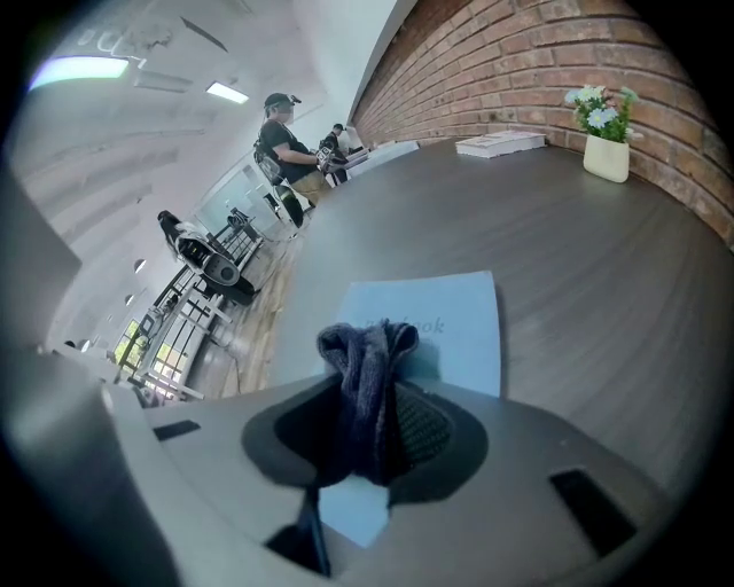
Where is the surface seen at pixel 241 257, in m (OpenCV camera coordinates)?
(-2.965, -0.773, 3.575)

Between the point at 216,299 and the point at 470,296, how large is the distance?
141.45 inches

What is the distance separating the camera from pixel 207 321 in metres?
2.288

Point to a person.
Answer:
(287,142)

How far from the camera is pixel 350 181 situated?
753mm

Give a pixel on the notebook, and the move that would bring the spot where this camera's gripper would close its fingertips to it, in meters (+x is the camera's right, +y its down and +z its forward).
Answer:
(453, 334), offset (0.072, -0.020, 0.012)

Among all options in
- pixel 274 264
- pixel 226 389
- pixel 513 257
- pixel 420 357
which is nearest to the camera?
pixel 420 357

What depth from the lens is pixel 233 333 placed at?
6.165 feet

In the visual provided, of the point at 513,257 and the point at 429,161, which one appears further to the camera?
the point at 429,161

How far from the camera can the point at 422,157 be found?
55.9 cm

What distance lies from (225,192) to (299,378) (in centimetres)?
543.6

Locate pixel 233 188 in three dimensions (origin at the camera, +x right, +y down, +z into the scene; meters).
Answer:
(-3.369, -2.578, 3.393)

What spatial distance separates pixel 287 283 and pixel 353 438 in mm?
2198

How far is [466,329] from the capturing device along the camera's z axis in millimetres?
115

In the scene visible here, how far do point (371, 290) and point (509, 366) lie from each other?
0.144 meters

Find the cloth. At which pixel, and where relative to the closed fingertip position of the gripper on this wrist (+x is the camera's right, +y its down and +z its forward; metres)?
(368, 368), offset (0.009, -0.009, -0.015)

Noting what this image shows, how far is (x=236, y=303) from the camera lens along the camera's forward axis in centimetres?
241.7

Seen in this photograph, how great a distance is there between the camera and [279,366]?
0.187 metres

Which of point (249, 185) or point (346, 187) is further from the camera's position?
point (249, 185)

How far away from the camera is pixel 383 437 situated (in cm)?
8.0
